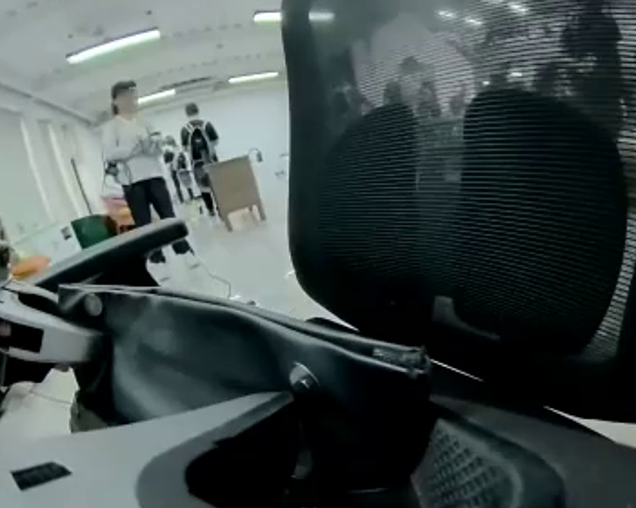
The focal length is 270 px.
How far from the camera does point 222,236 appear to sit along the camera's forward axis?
3.091 m

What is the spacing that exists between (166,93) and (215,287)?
18.854ft

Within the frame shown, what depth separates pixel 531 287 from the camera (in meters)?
0.188

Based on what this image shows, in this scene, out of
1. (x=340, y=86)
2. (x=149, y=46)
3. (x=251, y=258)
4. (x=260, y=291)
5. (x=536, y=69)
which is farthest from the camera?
(x=149, y=46)

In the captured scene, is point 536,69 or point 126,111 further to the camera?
point 126,111

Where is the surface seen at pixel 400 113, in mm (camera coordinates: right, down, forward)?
(79, -140, 248)

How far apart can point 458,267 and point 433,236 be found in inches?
1.50

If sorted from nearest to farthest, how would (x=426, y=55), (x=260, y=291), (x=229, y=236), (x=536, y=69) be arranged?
(x=536, y=69) → (x=426, y=55) → (x=260, y=291) → (x=229, y=236)

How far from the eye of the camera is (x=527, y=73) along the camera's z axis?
0.511 feet

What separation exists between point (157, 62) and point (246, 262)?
489.8cm

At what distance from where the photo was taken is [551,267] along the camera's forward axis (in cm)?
17.3

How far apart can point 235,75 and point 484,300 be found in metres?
6.796

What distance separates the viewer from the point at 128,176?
1.949 metres

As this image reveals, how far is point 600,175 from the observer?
132 millimetres

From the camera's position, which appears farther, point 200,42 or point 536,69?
point 200,42

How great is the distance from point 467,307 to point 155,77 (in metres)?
7.109

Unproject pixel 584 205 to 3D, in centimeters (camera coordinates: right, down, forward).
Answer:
(19.1, -3.7, 14.5)

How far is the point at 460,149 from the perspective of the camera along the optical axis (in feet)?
0.692

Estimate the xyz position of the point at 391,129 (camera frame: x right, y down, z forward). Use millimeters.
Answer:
(72, -127, 259)

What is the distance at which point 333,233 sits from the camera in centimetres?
34.1

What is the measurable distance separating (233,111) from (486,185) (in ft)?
21.766

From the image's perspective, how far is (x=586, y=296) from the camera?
15.6 cm
